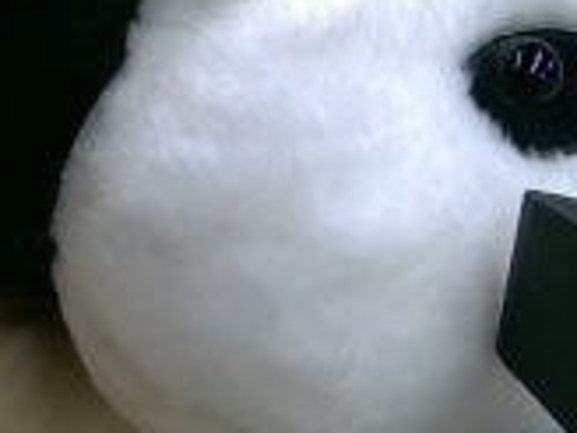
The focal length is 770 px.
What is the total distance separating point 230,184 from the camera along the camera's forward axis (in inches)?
4.07

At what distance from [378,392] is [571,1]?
6.5 cm

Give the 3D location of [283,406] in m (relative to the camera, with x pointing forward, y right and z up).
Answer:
(0.107, -0.001, -0.026)

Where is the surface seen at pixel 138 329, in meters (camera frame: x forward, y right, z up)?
(0.111, -0.022, -0.017)

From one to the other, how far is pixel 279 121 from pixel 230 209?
0.014 m

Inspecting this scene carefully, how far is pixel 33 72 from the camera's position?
10.8 cm

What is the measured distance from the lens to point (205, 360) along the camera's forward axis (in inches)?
4.22

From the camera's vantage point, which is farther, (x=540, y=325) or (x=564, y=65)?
(x=564, y=65)

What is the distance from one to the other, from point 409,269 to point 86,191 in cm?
4.8

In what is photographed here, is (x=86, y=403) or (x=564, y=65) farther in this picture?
(x=86, y=403)

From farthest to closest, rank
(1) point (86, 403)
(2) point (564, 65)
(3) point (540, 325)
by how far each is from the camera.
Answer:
(1) point (86, 403) → (2) point (564, 65) → (3) point (540, 325)

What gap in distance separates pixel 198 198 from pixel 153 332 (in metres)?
0.021

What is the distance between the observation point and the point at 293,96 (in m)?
0.105

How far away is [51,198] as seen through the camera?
124 mm

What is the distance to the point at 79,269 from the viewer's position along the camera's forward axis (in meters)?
0.119

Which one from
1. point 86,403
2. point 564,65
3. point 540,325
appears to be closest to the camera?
point 540,325

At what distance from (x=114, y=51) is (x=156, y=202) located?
0.027 meters

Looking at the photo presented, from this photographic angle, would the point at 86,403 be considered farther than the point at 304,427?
Yes

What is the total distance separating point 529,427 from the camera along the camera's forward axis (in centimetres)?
10.5

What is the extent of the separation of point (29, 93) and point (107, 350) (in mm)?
43

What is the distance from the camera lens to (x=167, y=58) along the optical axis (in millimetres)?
111

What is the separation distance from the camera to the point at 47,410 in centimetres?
16.6

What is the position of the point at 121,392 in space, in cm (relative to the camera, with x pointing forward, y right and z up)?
(12.5, -2.8, -2.9)
